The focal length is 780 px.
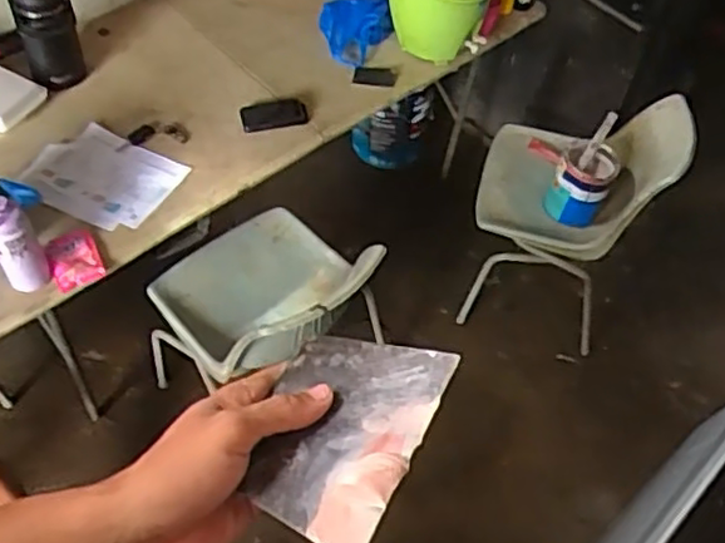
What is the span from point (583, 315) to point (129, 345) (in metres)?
1.367

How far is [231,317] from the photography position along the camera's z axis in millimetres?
2126

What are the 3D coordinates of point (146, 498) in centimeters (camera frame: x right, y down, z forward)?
(-11.2, 11.7, 42.2)

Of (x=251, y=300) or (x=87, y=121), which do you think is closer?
(x=87, y=121)

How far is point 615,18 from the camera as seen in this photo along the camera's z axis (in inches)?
84.89

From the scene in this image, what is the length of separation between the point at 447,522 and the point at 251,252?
946mm

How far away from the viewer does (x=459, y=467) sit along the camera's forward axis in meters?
2.373

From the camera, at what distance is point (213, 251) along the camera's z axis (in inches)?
84.30

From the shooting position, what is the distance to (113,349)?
232.8 cm

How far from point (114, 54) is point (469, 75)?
118.3cm

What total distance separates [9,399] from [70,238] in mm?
789

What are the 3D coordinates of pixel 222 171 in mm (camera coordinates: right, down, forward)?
(-328, -237, 1861)

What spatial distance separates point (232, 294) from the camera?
2.130 meters

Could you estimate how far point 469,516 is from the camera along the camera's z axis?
7.388 feet

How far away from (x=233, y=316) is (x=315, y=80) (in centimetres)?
66.0

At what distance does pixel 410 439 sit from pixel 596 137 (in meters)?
1.863

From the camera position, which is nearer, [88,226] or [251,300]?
[88,226]

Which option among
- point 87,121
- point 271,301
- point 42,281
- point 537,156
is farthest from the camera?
point 537,156

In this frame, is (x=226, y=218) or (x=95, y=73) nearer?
(x=95, y=73)

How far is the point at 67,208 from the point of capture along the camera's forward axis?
175.6 cm

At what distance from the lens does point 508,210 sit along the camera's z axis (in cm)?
221.2

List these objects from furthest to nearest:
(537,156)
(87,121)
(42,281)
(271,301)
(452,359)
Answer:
(537,156)
(271,301)
(87,121)
(42,281)
(452,359)

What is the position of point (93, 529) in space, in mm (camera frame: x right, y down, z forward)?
(-137, 131, 418)
